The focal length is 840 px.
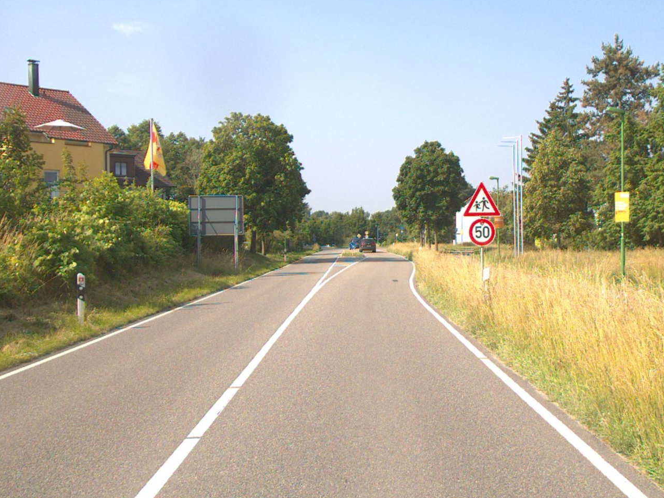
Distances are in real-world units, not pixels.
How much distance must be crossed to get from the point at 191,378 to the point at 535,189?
52.8 meters

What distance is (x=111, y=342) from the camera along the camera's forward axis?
45.2ft

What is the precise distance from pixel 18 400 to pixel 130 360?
2.62m

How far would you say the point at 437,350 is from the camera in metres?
11.9

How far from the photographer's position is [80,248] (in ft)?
65.4

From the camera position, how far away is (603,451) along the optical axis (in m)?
6.25

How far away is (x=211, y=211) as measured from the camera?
39.6m

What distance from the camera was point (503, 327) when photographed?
38.4 ft

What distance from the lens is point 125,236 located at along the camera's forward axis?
90.4ft

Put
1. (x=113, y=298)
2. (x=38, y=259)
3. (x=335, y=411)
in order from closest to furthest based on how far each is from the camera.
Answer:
(x=335, y=411), (x=38, y=259), (x=113, y=298)

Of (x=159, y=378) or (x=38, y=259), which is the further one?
(x=38, y=259)

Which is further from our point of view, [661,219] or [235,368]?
[661,219]

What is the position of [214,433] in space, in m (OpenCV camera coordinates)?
(-0.94, 1.40, 6.78)

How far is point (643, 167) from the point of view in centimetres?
5176

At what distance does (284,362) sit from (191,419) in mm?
3356

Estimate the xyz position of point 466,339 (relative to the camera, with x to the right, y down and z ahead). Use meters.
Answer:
(2.11, 1.36, 13.10)

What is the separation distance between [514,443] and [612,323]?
164 centimetres

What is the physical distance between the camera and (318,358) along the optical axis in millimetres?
10979

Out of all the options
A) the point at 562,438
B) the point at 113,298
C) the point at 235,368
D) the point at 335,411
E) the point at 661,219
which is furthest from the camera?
the point at 661,219

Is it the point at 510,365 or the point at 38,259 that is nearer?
the point at 510,365

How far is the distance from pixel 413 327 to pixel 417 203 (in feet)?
207

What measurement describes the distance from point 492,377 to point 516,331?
6.16 feet

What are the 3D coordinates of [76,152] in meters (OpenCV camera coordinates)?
(-14.29, -5.17, 47.87)
